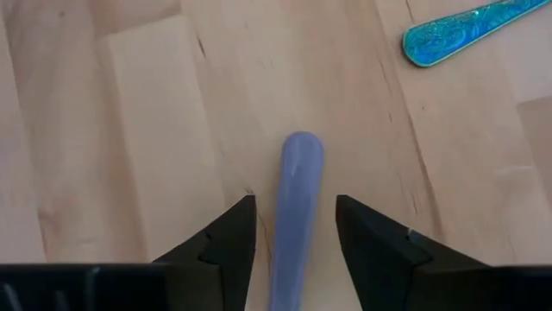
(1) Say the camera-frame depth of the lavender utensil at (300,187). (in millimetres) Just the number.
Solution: 123
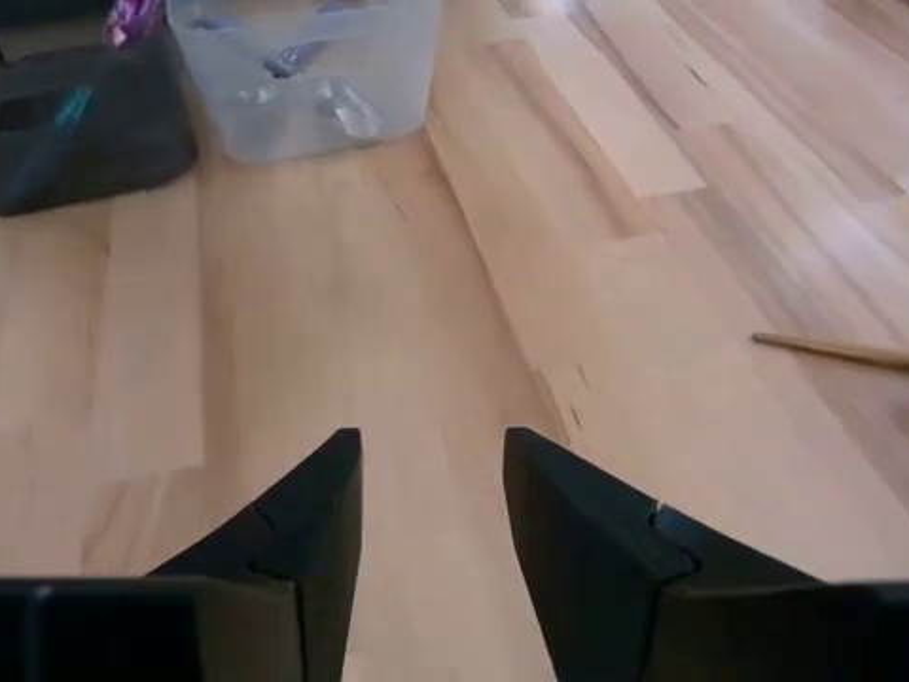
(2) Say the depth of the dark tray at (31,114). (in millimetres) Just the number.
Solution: 296
